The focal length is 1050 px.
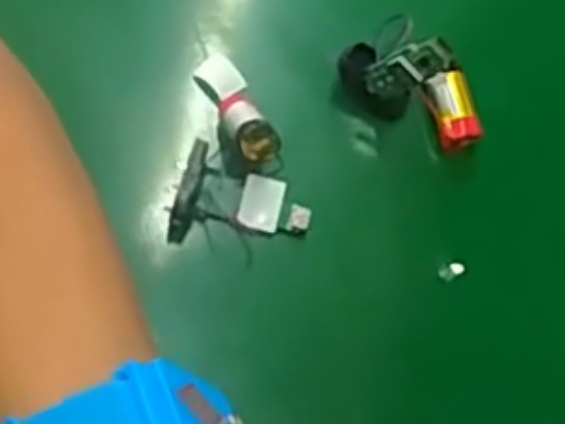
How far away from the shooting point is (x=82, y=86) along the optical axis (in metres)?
0.459

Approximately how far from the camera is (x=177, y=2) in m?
0.463

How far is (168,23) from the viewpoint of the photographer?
1.517 feet

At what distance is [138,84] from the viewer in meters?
0.458

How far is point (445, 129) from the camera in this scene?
0.418 meters

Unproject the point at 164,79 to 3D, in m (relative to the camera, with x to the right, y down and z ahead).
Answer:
(-0.052, -0.058, 0.457)

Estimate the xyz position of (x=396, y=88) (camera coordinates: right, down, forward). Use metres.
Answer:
(0.044, -0.048, 0.414)

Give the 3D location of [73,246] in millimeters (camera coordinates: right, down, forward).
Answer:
(-63, 10, 311)

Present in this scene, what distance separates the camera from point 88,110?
0.455 meters

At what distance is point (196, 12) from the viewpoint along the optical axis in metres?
0.462

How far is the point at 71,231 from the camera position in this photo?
0.312 meters

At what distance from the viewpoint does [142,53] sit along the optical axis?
0.461 meters
